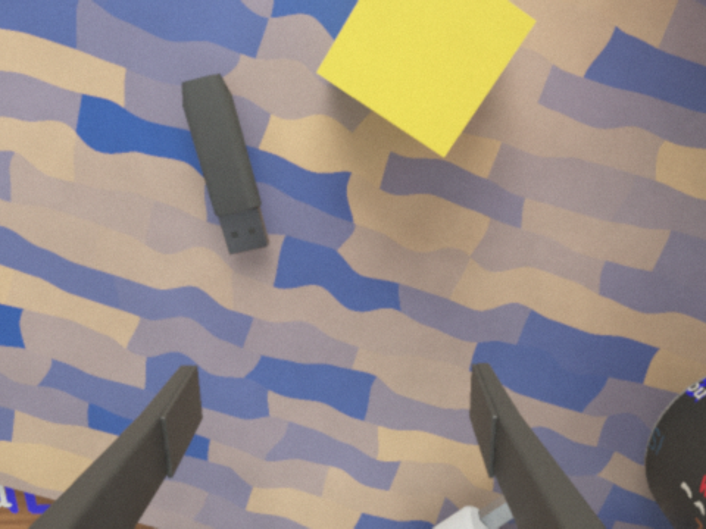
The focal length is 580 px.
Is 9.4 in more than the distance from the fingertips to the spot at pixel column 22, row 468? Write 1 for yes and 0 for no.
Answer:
1
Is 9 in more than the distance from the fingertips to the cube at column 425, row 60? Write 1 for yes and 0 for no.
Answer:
1
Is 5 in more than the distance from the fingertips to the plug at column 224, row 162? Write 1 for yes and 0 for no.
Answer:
1
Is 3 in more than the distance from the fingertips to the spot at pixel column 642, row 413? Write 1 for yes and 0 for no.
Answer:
0
